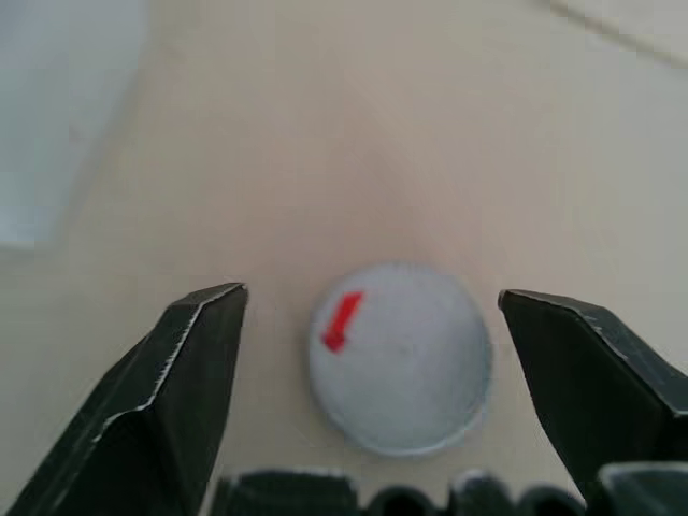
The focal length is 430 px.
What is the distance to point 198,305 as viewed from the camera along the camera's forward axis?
0.243 ft

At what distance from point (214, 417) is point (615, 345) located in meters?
0.067

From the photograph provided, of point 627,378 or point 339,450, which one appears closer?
point 627,378

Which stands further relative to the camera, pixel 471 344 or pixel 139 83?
pixel 139 83

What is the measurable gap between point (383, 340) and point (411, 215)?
0.043 m

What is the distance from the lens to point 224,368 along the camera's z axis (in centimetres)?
8.3

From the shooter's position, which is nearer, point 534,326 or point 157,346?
point 157,346

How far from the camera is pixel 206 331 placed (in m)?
0.075

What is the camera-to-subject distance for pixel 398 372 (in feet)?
0.352

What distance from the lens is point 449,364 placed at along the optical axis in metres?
0.109

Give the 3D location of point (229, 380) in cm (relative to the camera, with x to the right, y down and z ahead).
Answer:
(-2.2, 2.5, 8.5)

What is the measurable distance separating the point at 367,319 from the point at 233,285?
3.8cm

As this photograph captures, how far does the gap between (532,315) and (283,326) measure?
0.060 meters

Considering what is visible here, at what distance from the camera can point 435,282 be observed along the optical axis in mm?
120

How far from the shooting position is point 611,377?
64 millimetres

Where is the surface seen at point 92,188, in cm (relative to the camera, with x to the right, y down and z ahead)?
(-7.6, -2.1, 13.1)

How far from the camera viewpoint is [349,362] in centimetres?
10.8

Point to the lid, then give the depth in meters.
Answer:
(403, 357), 0.109 meters
